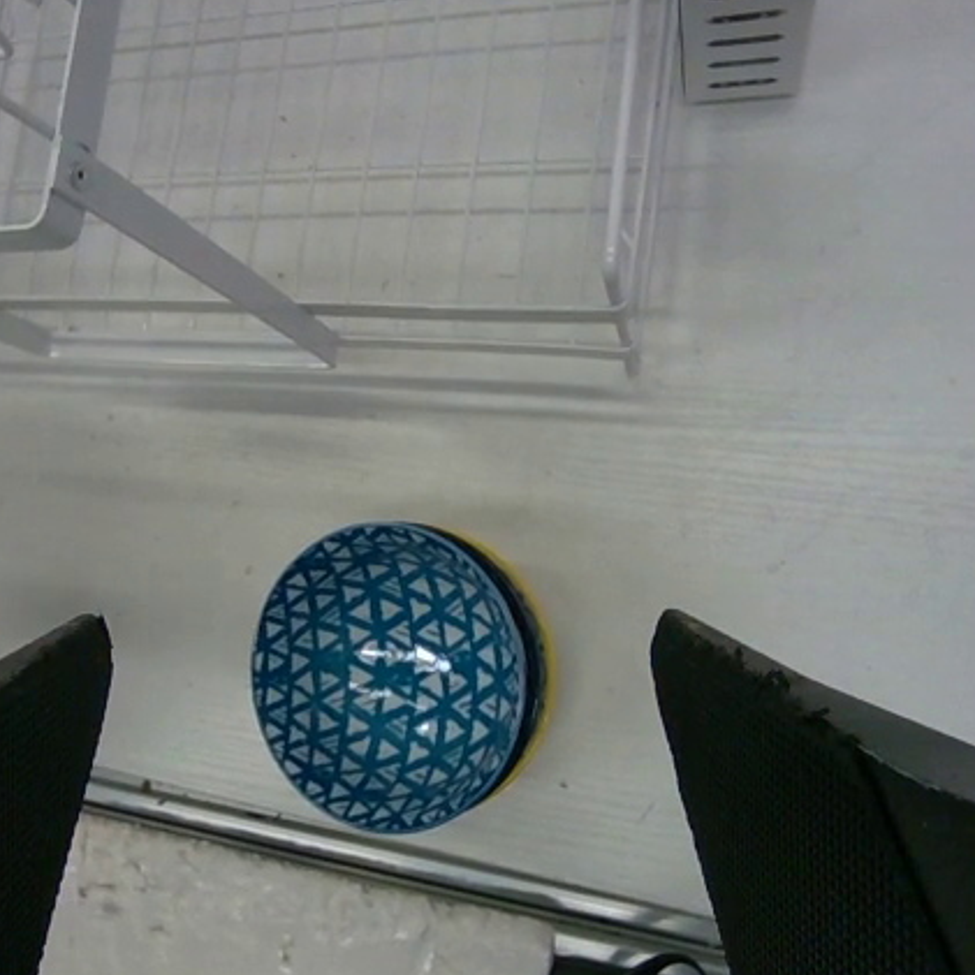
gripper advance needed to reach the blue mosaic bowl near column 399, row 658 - 4.7 inches
